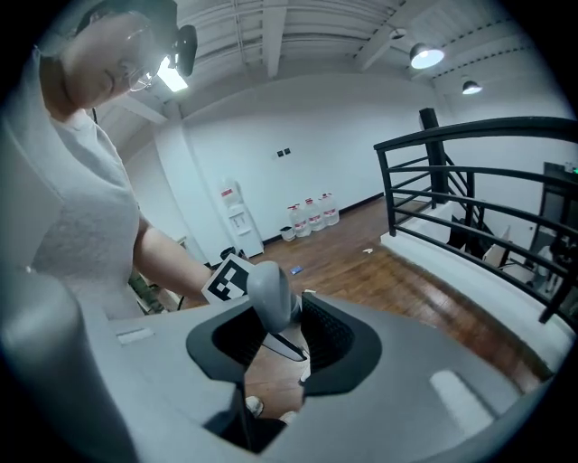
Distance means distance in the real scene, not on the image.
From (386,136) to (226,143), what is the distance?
3.128 m

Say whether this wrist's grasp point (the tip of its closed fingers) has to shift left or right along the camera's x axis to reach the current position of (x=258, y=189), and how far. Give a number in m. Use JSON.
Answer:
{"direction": "left", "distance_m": 0.433}

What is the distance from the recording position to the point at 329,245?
169.3 centimetres

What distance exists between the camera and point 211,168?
1958 millimetres

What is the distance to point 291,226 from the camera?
7.864ft

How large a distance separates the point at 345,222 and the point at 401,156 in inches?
86.14

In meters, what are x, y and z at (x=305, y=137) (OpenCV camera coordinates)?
(0.335, -1.450, 2.052)

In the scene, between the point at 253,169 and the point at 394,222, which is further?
the point at 253,169

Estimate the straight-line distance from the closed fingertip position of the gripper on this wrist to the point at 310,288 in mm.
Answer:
1205

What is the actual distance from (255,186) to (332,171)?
1.377 meters

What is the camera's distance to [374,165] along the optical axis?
2336mm

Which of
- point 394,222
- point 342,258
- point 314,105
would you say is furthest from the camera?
point 314,105

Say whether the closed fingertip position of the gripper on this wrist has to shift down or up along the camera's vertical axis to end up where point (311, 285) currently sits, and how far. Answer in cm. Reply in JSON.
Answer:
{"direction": "down", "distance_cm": 51.1}

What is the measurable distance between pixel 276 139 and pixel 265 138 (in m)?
0.190

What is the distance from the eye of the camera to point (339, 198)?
2415 millimetres

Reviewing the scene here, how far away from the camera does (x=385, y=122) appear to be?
2.100m

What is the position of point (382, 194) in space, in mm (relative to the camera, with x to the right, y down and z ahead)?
(2053, -631, 2515)

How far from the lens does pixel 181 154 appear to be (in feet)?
5.354

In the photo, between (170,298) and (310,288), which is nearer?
(310,288)

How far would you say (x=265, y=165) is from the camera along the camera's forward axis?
2.089m

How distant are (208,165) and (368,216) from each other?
8.858 feet

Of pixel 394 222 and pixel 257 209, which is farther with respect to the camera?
pixel 257 209

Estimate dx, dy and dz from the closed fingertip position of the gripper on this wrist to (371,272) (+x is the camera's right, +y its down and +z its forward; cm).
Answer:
(75.2, 36.3, 92.9)

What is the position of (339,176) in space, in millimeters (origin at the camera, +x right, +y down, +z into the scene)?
(967, -866, 2307)

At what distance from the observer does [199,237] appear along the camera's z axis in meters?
2.006

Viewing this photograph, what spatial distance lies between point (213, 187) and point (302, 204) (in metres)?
1.501

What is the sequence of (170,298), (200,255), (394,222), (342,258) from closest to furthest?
(394,222), (342,258), (170,298), (200,255)
